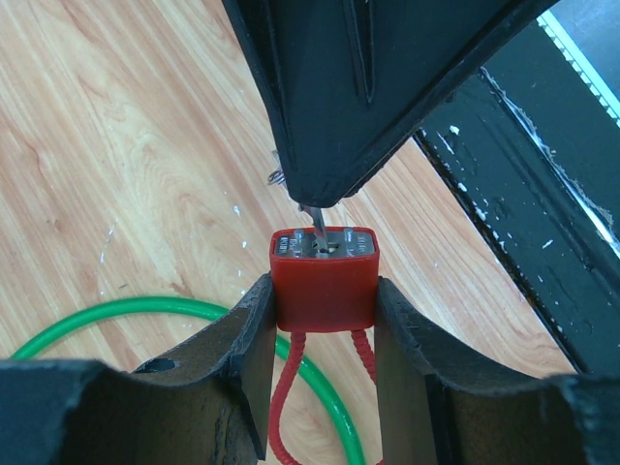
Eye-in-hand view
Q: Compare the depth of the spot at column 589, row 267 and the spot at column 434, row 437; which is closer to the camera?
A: The nearer to the camera, of the spot at column 589, row 267 and the spot at column 434, row 437, is the spot at column 434, row 437.
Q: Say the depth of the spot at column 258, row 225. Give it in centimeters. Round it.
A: The z-distance from the camera to the spot at column 258, row 225 is 31 centimetres.
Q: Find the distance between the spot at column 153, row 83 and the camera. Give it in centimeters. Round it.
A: The range from the camera to the spot at column 153, row 83 is 33 centimetres.
